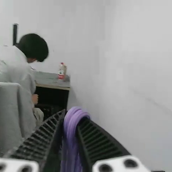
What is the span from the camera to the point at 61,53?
7.139 ft

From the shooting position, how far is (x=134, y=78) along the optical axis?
878 mm

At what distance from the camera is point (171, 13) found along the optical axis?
2.131ft

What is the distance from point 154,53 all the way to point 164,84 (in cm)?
14.5

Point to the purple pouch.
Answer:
[72, 132]

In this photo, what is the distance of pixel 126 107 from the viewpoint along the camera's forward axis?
0.95 meters

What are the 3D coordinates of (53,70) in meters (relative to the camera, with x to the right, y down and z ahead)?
(-0.454, -0.216, 2.227)

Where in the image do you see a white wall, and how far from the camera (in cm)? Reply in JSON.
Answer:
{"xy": [139, 71], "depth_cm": 83.6}

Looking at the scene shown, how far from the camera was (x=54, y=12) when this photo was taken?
2.03 m

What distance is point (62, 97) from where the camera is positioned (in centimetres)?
208.3

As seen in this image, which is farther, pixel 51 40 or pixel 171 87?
pixel 51 40

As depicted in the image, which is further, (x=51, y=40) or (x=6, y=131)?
(x=51, y=40)

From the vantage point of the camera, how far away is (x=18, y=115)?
2.498ft

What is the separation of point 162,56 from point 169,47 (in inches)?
1.78

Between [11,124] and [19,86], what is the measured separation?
17.8cm

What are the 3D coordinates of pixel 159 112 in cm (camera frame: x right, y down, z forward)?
(31.7, 11.6, 72.1)

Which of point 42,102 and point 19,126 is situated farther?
point 42,102

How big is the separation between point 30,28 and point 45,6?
32.9cm

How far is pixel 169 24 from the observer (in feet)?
2.16
